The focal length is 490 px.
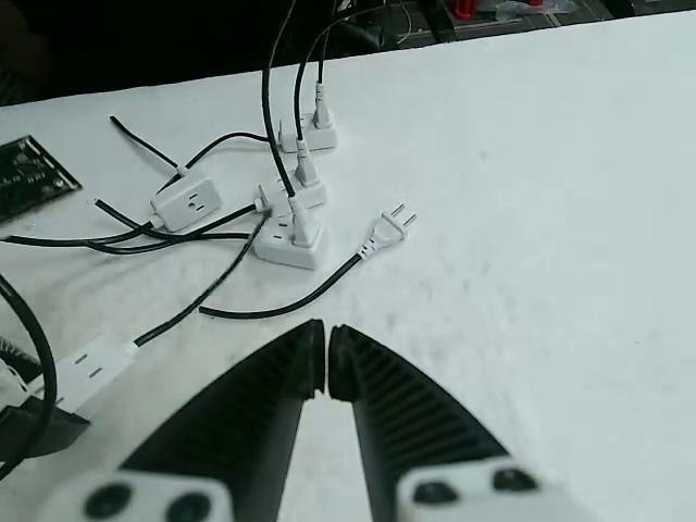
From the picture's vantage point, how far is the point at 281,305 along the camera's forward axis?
32.8 cm

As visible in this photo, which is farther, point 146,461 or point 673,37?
point 673,37

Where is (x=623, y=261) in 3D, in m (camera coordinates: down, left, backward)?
(0.000, -0.173, -0.323)

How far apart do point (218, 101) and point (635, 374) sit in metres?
0.40

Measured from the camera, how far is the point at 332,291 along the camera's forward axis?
0.33 meters

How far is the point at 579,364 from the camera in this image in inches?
11.30

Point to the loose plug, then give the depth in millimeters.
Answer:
(389, 226), 352 millimeters

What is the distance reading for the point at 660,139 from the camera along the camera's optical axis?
37.9cm

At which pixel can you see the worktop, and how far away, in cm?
(566,216), 34.7 cm

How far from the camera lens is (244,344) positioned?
313 millimetres

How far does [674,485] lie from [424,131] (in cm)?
29.4

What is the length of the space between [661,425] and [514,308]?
3.89 inches

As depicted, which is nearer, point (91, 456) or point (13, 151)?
point (91, 456)

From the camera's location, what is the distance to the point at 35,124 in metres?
0.46

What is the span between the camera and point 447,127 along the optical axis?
1.342 ft

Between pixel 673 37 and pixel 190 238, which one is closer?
pixel 190 238

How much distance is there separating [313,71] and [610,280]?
1.054 feet

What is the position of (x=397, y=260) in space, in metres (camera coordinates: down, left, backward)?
(-0.001, -0.026, -0.339)

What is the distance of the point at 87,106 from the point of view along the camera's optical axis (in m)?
0.47
